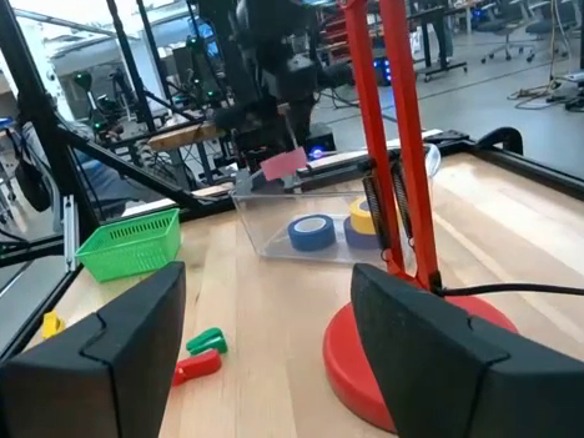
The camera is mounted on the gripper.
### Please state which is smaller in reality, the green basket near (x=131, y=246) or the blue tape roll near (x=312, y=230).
the blue tape roll

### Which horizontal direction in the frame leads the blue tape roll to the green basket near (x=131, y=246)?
left

